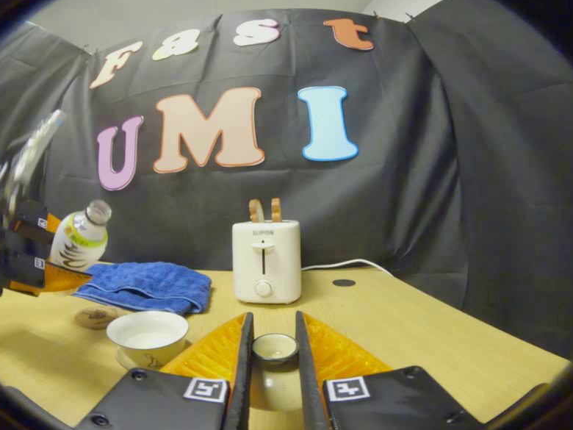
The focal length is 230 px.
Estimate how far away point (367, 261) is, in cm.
74.9
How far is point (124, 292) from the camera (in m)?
0.380
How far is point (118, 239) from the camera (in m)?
0.819
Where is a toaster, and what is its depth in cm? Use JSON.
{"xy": [267, 260], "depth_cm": 45.0}
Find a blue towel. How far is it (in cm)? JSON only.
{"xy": [148, 285], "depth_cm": 41.3}
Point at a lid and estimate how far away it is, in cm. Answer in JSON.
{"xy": [274, 372], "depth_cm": 10.7}
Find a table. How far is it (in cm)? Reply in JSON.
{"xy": [394, 317], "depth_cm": 33.6}
